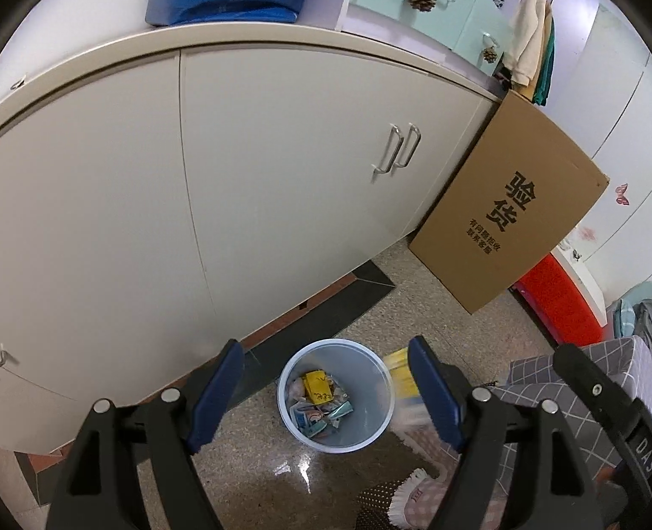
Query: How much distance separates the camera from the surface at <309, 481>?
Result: ~55.2 cm
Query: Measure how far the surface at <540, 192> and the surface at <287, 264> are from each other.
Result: ~81.9 cm
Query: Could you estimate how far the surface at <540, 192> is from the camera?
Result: ~61.3 cm
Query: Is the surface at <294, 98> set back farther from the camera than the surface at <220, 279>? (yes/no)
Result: No
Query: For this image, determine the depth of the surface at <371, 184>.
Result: ~51.4 cm
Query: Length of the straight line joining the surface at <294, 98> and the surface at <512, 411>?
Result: ~30.2 cm
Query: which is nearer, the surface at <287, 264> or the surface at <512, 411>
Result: The surface at <512, 411>
